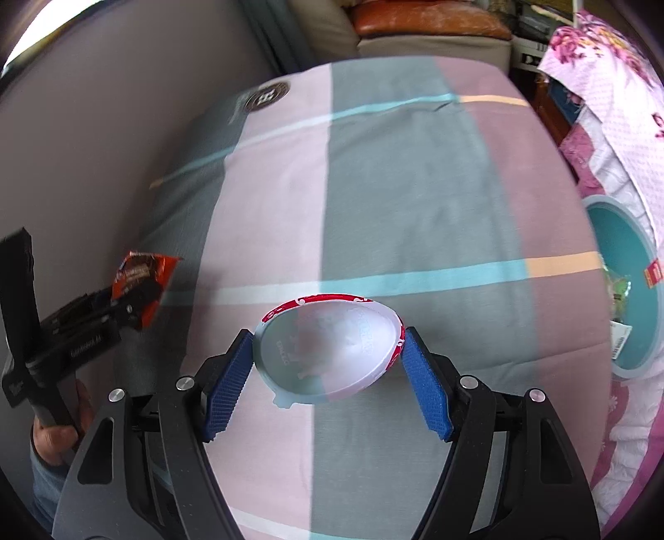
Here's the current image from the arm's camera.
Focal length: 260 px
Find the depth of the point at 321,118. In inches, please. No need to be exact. approx. 10 in
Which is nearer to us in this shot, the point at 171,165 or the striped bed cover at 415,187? the striped bed cover at 415,187
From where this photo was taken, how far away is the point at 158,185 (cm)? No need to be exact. approx. 34 cm
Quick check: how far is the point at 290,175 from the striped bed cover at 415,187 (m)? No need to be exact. approx. 0.12 m
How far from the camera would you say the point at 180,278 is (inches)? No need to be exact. approx. 10 in
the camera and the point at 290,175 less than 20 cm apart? no
